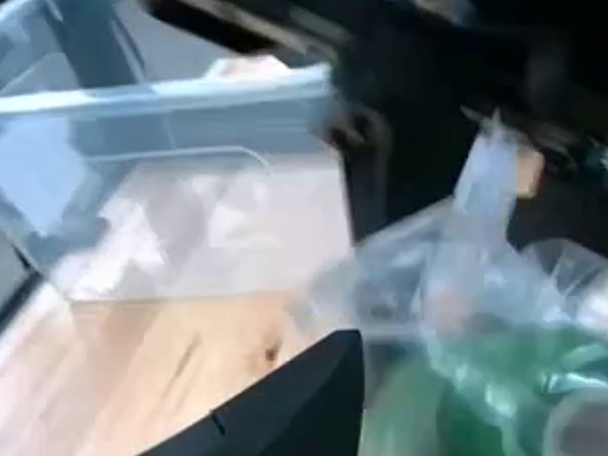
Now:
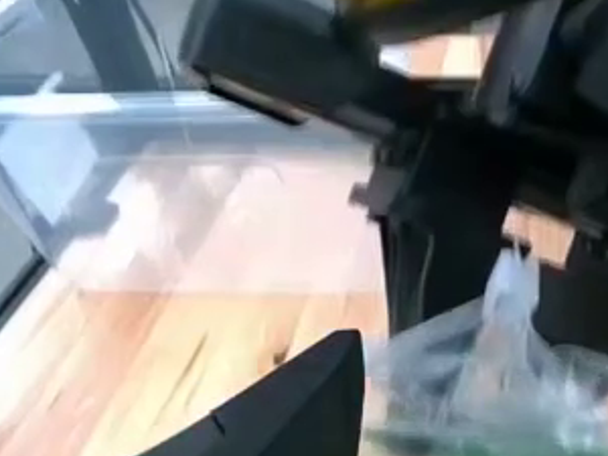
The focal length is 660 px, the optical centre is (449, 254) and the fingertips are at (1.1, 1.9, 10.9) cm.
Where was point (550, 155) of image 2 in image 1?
[503, 53]
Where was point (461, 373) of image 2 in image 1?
[433, 262]
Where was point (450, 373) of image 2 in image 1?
[422, 263]
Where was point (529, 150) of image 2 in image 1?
[484, 50]
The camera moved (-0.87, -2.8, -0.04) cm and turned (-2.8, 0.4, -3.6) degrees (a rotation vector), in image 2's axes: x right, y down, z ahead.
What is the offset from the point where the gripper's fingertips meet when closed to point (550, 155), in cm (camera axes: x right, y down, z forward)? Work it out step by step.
Same point in image 1: (503, 53)
Lens distortion: small
Corrected for the turn = (503, 53) rotated by (2.8, -0.4, 3.6) degrees = (513, 21)
Disparity in y = 21 - 155 = -134 px
Pixels from centre = 21 - 254 = -233 px
Depth = (focal length × move down - pixels from centre × move ahead) / disparity = (660 × (-2.8) - (-233) × (-0.04)) / (-134) = (-1848 - 9.32) / (-134) = -1857.32 / (-134) = 13.9 cm
Right of the camera = (x - centre x) × depth / focal length = (550 - 449) × 13.9 / 660 = 2.1 cm
Down from the camera = (y - centre y) × depth / focal length = (155 - 254) × 13.9 / 660 = -2.1 cm
From the fingertips = (right, down, depth) - fingertips = (2.1, -2.1, 13.9) - (1.1, 1.9, 10.9) = (1.0, -4.0, 3.0) cm
Would closing now pinch that exact spot? no
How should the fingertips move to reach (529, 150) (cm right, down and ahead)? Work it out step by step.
Same point in image 1: (484, 50)
Lens distortion: small
Corrected for the turn = (484, 50) rotated by (2.8, -0.4, 3.6) degrees = (494, 17)
Disparity in y = 17 - 150 = -133 px
Pixels from centre = 17 - 254 = -237 px
Depth = (focal length × move down - pixels from centre × move ahead) / disparity = (660 × (-2.8) - (-237) × (-0.04)) / (-133) = (-1848 - 9.48) / (-133) = -1857.48 / (-133) = 14.0 cm
Right of the camera = (x - centre x) × depth / focal length = (529 - 449) × 14.0 / 660 = 1.7 cm
Down from the camera = (y - centre y) × depth / focal length = (150 - 254) × 14.0 / 660 = -2.2 cm
From the fingertips = (right, down, depth) - fingertips = (1.7, -2.2, 14.0) - (1.1, 1.9, 10.9) = (0.6, -4.1, 3.1) cm
Would closing now pinch that exact spot? no
